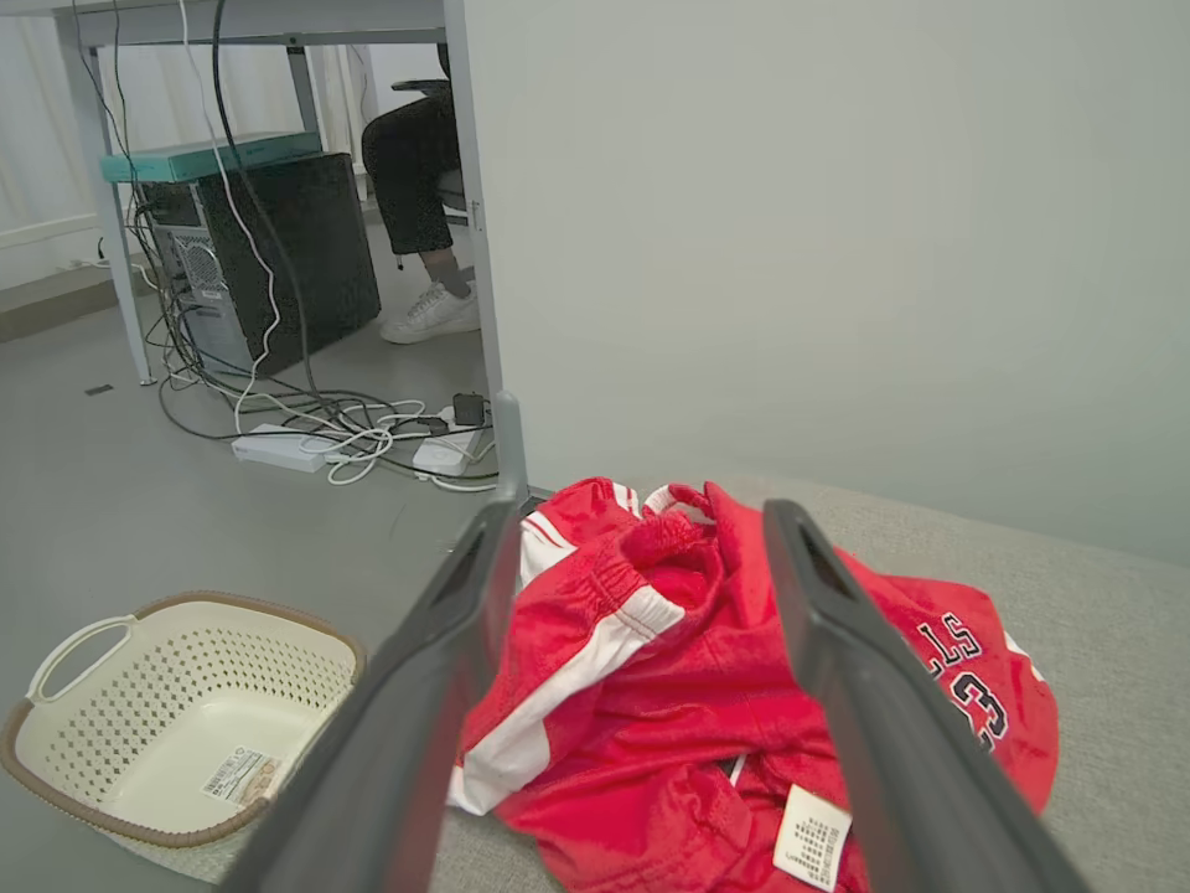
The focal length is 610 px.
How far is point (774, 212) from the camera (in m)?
0.65
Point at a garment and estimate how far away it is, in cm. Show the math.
Pixel: (409, 138)
Opposite edges: (405, 106), (422, 251)
Apparent span = sqrt((422 - 405)**2 + (251 - 106)**2) = 146 px
Actual span ~ 37.0 cm
Distance from the camera = focal length * actual span / apparent span = 610 * 37.0 / 146 = 154.6 cm
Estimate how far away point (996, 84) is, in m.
0.54
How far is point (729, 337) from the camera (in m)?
0.74
